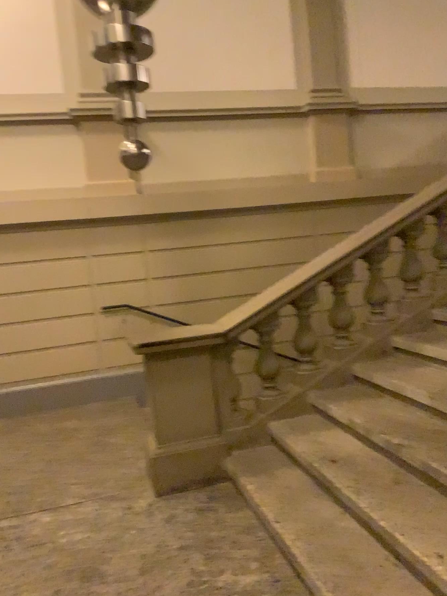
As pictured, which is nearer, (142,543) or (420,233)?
(142,543)

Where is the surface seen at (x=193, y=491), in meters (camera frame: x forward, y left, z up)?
(3.30, 0.19, -1.18)

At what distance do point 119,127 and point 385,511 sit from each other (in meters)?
2.52

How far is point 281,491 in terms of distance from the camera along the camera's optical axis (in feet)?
9.44

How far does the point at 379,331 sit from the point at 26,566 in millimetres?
2631

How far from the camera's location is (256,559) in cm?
253

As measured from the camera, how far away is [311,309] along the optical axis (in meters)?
3.71

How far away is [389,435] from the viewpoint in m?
2.78

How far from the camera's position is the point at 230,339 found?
3506 mm

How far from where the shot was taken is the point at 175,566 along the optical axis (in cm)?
254

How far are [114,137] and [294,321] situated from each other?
167 cm

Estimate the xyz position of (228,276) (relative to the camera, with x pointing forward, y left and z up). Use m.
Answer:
(3.72, -0.03, 0.15)

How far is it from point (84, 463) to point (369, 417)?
2103 mm

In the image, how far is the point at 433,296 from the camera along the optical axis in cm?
393

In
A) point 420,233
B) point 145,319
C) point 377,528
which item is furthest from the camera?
point 420,233

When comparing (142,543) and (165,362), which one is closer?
(142,543)

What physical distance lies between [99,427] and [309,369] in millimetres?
2016

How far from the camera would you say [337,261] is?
12.2 ft

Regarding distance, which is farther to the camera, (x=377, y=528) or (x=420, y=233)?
(x=420, y=233)

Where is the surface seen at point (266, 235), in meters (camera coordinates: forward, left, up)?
(3.71, -0.30, 0.43)

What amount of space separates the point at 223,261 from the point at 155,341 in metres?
0.77

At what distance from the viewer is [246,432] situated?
3577 mm

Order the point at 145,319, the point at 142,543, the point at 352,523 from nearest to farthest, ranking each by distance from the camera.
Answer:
1. the point at 352,523
2. the point at 142,543
3. the point at 145,319
